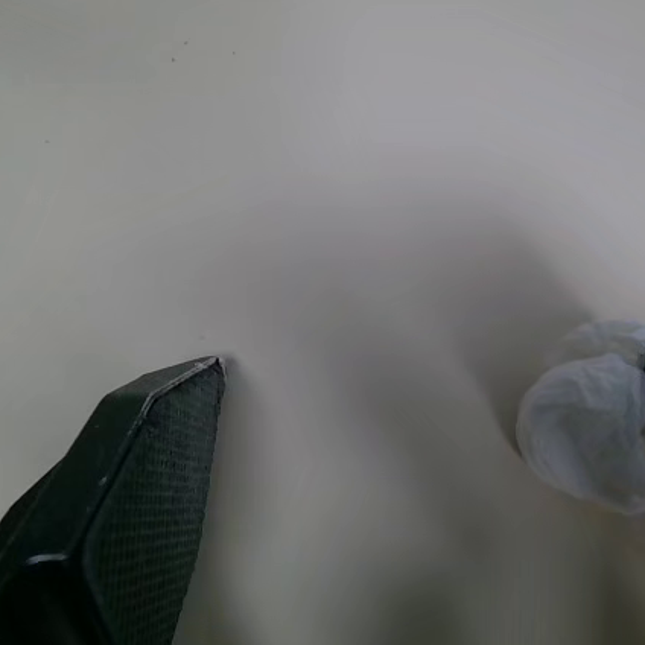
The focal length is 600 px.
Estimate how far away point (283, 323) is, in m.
0.11
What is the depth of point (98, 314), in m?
0.10
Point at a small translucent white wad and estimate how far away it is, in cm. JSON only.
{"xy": [597, 429], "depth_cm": 10.0}
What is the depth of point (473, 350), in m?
0.11
